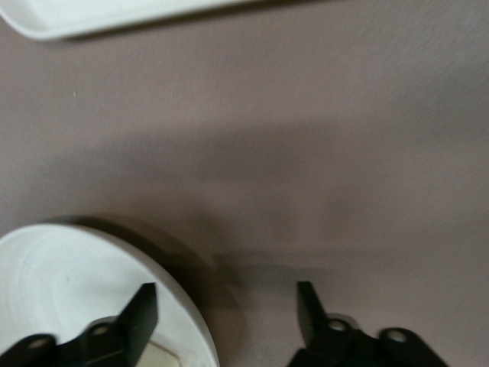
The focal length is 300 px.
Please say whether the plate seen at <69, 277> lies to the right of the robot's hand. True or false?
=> false
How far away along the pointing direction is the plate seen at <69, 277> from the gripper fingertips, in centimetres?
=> roughly 5.1 cm
